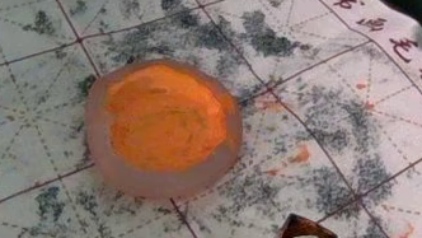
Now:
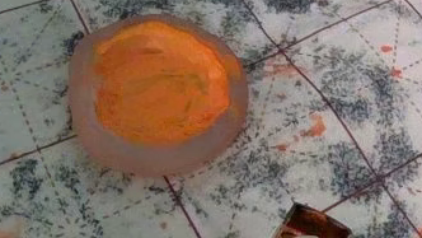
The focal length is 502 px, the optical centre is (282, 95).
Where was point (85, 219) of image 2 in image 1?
[103, 237]
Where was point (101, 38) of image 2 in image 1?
[111, 81]
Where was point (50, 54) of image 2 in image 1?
[66, 94]
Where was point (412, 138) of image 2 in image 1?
[385, 162]
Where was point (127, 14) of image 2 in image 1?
[133, 59]
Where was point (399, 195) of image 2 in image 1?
[376, 211]
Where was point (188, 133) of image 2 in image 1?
[192, 160]
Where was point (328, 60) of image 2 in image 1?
[311, 96]
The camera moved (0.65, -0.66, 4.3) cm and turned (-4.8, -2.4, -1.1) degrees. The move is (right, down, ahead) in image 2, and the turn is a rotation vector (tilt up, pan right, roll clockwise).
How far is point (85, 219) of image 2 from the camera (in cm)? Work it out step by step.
Match in image 1: (103, 237)
Lens distortion: small
With the camera's turn undone = (103, 237) rotated by (4.8, 2.4, 1.1) degrees = (127, 188)
Shift in x = 127 - 85 = 42 px
Pixels from centre = 127 - 282 = -155 px
Depth = (focal length * move right - pixels from centre * move ahead) / shift = (502 * 0.65 - (-155) * 4.3) / 42 = (326.3 - (-666.5)) / 42 = 992.8 / 42 = 23.6 cm
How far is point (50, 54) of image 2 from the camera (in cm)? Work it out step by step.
Match in image 1: (66, 94)
Lens distortion: small
With the camera's turn undone = (66, 94) rotated by (4.8, 2.4, 1.1) degrees = (90, 48)
Shift in x = 90 - 50 = 40 px
Pixels from centre = 90 - 282 = -192 px
Depth = (focal length * move right - pixels from centre * move ahead) / shift = (502 * 0.65 - (-192) * 4.3) / 40 = (326.3 - (-825.6)) / 40 = 1151.9 / 40 = 28.8 cm
